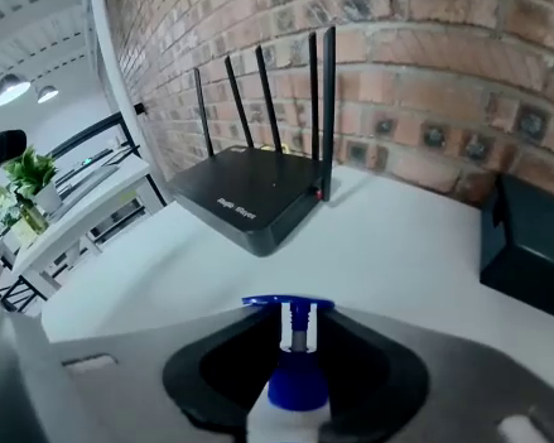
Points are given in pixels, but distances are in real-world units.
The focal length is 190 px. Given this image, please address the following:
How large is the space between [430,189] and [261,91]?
0.402 meters

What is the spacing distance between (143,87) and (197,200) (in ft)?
4.323

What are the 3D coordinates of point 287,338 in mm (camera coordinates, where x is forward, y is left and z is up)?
(158, -7, -106)

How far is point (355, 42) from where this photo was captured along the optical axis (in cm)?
19.5

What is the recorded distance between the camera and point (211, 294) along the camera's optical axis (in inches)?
8.06

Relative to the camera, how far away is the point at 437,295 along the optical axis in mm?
146

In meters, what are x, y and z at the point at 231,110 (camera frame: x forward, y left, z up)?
(0.495, 0.137, 0.317)

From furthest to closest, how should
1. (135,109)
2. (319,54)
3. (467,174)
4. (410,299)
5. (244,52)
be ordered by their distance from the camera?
(135,109) > (244,52) > (319,54) > (467,174) > (410,299)

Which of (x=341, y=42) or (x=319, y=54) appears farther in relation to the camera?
(x=319, y=54)

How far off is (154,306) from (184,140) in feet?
3.009

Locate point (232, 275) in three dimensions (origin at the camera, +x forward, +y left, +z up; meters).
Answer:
(0.218, 0.052, -0.063)

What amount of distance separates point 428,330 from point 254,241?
0.192m

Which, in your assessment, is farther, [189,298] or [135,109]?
[135,109]

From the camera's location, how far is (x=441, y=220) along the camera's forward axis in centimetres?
20.6

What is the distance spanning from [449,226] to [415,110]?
171mm

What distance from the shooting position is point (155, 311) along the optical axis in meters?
0.199

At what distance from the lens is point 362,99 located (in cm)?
24.6

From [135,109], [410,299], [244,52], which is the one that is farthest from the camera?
[135,109]

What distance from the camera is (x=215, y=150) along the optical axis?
27.91 inches

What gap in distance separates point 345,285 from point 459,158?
0.245 meters

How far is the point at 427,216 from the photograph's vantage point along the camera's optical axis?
0.216m

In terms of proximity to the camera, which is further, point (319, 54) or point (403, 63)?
point (319, 54)

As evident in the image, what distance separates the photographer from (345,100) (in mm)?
267
